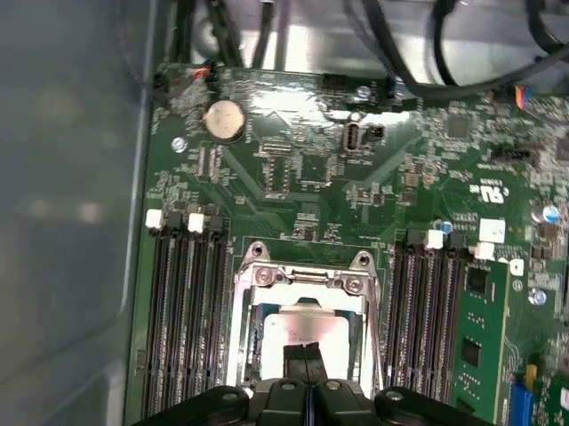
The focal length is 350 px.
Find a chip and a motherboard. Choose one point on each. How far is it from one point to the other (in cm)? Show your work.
Chip: at (457, 123), depth: about 18.6 cm
Motherboard: at (339, 213), depth: about 18.5 cm
Offset in the image plane: about 7.9 cm
Depth offset = 18.6 - 18.5 = 0.1 cm
Distance = sqrt(offset in the image plane^2 + depth offset^2) = sqrt(7.9^2 + 0.1^2) = 7.9 cm
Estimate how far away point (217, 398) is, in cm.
10.1
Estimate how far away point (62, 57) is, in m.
0.118
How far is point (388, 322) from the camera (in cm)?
18.2
